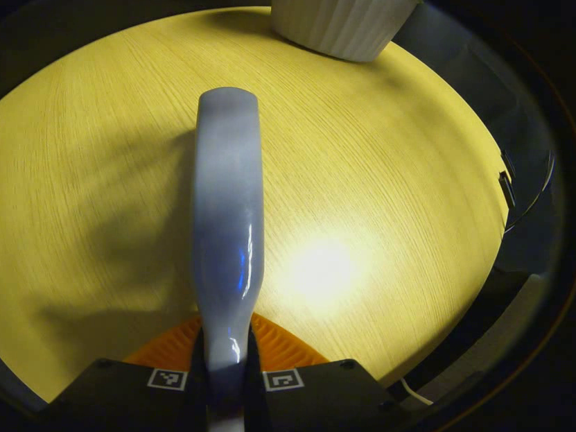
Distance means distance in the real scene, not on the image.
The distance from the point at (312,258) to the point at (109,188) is 0.158 metres.
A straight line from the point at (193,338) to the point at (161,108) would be 0.190 metres long.
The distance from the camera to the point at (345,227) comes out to 0.169 metres.
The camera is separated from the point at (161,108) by 0.140 metres.
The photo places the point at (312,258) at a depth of 0.156 metres.
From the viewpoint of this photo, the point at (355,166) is 0.183 metres away.
